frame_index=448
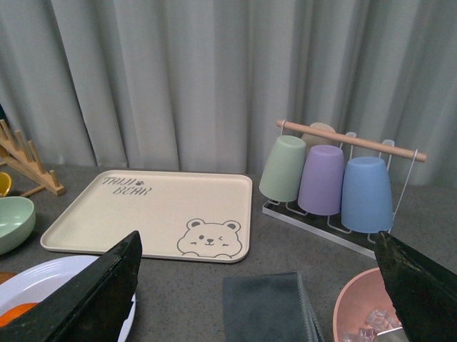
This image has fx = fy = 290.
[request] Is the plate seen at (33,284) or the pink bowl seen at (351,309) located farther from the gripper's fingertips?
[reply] plate
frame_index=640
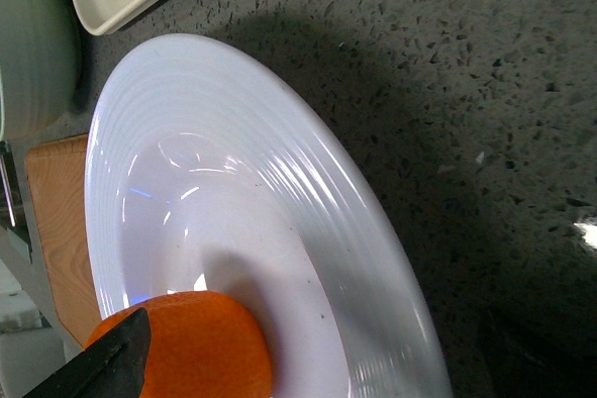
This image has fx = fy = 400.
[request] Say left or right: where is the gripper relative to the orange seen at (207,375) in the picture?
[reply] right
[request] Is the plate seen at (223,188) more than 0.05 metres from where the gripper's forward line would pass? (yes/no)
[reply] no
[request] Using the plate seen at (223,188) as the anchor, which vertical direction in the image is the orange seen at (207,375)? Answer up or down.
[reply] down
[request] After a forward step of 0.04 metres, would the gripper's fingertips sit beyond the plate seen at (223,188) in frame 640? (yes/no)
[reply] no
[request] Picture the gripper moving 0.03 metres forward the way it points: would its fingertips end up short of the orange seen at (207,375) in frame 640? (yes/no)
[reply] no
